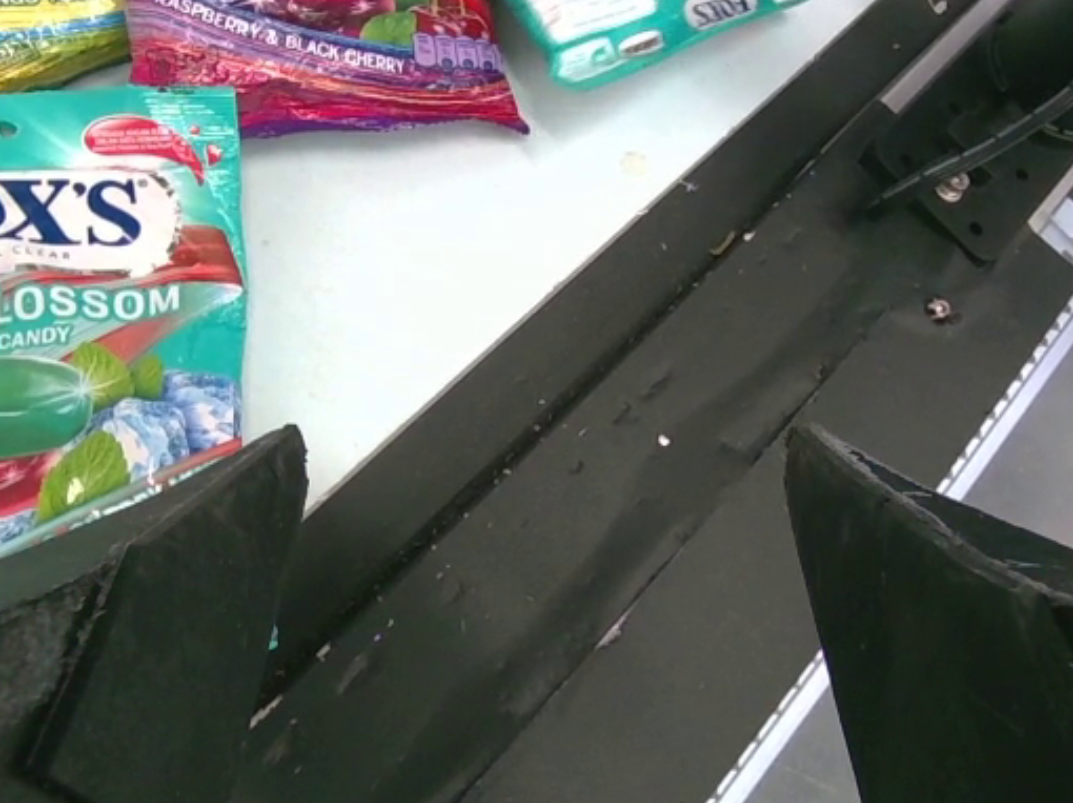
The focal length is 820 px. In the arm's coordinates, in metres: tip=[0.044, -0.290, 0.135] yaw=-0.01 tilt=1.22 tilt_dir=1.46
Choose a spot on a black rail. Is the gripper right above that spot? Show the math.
Black rail: at (672, 389)
Spot straight below the gripper: (452, 528)
Error right in the image ≈ 0.077 m
Error up in the image ≈ 0.050 m
Image right, in the arm's axes = (cos(yaw), sin(yaw)) = (cos(-0.01), sin(-0.01)) = (1.000, -0.010)
Image up, in the arm's axes = (-sin(yaw), cos(yaw)) = (0.010, 1.000)
Move = error right · image right + error up · image up = 0.077 · (1.000, -0.010) + 0.050 · (0.010, 1.000) = (0.077, 0.049) m
Goal = tip + move = (0.044, -0.290) + (0.077, 0.049) = (0.121, -0.241) m
Length of the move = √(0.077² + 0.049²) = 0.091 m
Lined up (within 0.02 m)? 0.091 ≥ 0.02, so no
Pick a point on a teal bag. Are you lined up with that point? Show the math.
Teal bag: at (41, 347)
Spot straight below the gripper: (452, 528)
Error right in the image ≈ -0.120 m
Error up in the image ≈ 0.044 m
Image right, in the arm's axes = (cos(yaw), sin(yaw)) = (cos(-0.01), sin(-0.01)) = (1.000, -0.010)
Image up, in the arm's axes = (-sin(yaw), cos(yaw)) = (0.010, 1.000)
Move = error right · image right + error up · image up = -0.120 · (1.000, -0.010) + 0.044 · (0.010, 1.000) = (-0.120, 0.045) m
Goal = tip + move = (0.044, -0.290) + (-0.120, 0.045) = (-0.076, -0.245) m
Length of the move = √((-0.120)² + 0.045²) = 0.128 m
Lined up (within 0.02 m)? 0.128 ≥ 0.02, so no
